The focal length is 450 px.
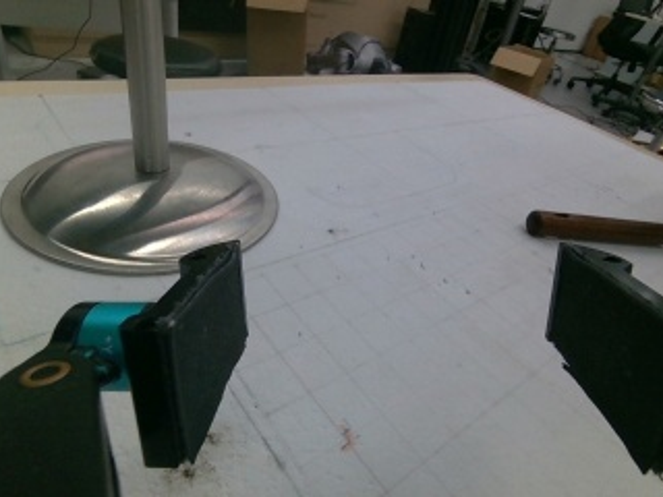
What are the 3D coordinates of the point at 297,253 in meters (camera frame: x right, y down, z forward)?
(-0.019, 0.003, 0.258)

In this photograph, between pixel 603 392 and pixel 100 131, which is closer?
pixel 603 392

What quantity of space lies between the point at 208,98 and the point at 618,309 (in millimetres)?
412

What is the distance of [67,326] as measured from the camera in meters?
0.078

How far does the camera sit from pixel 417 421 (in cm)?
18.2

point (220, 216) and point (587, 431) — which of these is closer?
point (587, 431)

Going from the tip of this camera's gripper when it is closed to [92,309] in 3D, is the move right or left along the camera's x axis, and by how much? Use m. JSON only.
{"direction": "left", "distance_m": 0.057}

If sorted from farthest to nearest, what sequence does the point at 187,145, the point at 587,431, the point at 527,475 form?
the point at 187,145 > the point at 587,431 > the point at 527,475

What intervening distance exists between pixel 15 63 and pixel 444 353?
250.9cm

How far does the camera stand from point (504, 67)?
2.708m

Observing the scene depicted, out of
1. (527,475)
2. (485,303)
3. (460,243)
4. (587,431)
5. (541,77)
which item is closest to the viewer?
(527,475)

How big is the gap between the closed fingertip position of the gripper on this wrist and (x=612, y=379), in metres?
0.052

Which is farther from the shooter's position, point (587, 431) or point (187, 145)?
point (187, 145)

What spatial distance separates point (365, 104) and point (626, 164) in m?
0.306

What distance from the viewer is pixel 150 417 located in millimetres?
71

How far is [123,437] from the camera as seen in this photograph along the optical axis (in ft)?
0.516

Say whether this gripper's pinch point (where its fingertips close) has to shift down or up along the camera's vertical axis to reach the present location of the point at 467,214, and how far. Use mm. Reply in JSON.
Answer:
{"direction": "up", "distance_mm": 33}

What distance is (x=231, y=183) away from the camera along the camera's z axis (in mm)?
292

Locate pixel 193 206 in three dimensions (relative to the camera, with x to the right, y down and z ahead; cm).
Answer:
(-7.8, -2.4, 26.2)

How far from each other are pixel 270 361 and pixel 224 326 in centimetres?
11.1

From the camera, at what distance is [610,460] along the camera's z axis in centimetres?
18.1

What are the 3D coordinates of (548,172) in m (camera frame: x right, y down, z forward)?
(0.212, -0.074, 0.428)

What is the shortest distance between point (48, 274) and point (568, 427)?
245 millimetres

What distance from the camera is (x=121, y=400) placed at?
17.0 cm

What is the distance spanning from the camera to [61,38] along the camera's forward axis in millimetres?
2111

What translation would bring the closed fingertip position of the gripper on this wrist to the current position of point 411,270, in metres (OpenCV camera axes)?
(0.032, 0.005, 0.151)
